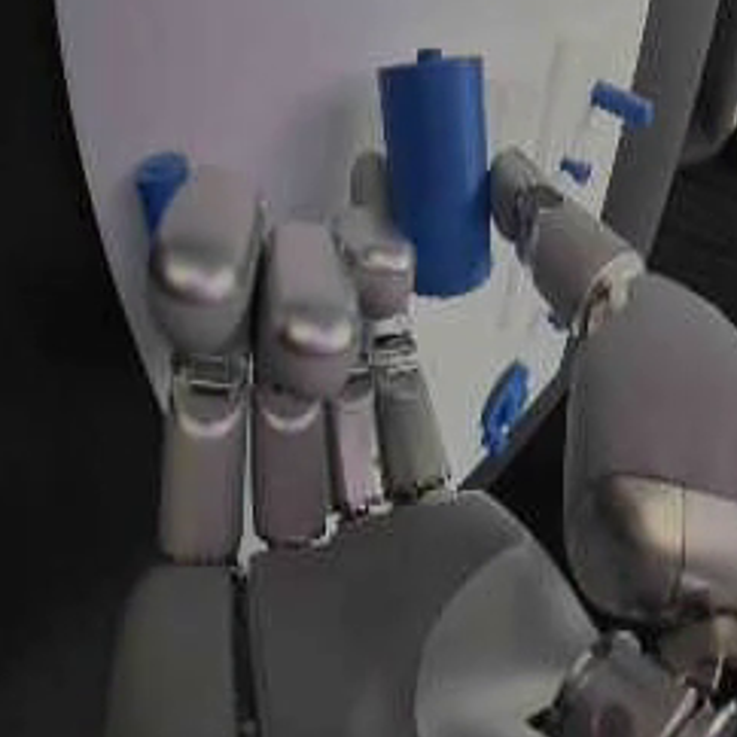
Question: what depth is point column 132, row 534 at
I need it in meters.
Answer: 0.174 meters

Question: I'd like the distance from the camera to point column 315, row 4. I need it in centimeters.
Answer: 10.1 centimeters

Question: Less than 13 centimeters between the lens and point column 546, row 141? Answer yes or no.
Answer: No

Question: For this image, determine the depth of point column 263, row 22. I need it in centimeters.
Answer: 9.7 centimeters

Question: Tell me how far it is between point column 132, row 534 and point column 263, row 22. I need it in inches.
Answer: 7.0 inches

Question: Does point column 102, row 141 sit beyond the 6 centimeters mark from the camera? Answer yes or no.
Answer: Yes

